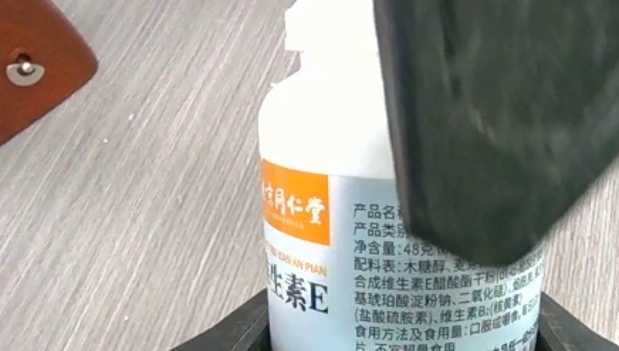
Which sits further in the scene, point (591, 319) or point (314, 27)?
point (591, 319)

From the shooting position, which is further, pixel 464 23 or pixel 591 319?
pixel 591 319

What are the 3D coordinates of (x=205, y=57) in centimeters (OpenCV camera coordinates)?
(-6.6, -7.7, 43.0)

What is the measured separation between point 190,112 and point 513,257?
36.5 cm

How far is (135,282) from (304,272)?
267mm

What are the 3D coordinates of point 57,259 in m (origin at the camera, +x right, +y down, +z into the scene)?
(-0.136, 0.047, 0.362)

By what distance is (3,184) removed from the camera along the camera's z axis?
0.403 m

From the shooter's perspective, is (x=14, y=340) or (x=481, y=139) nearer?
(x=481, y=139)

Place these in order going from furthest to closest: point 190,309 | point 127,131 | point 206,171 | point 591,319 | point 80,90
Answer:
point 80,90 > point 127,131 > point 206,171 > point 190,309 > point 591,319

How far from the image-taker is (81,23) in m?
0.474

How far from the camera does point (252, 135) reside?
38.3 centimetres

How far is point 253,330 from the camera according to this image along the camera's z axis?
0.110 m

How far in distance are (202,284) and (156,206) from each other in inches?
2.40

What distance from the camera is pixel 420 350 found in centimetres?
8.9

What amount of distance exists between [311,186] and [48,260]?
12.18 inches

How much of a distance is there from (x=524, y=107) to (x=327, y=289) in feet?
0.171

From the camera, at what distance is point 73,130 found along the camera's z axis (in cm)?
41.6

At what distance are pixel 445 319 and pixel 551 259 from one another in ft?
0.758

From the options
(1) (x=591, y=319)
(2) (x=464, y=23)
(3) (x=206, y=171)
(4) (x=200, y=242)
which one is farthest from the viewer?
(3) (x=206, y=171)

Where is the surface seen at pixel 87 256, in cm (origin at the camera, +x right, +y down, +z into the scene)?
(-12.0, 4.5, 36.0)

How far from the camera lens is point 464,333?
0.291 ft

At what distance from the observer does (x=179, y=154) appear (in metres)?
0.387

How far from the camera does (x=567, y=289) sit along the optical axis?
28.4cm
